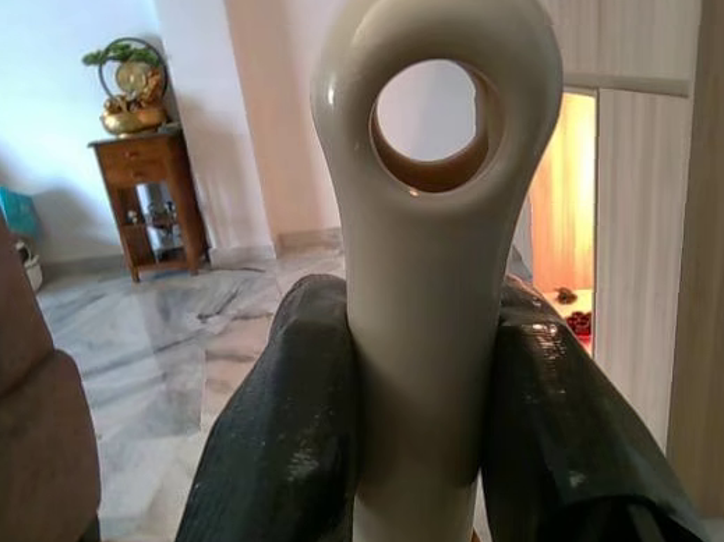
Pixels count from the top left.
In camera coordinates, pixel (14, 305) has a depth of 92 centimetres.
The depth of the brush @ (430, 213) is 6 centimetres.
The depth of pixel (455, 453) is 8 centimetres.
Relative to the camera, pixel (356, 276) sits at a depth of 7 centimetres.
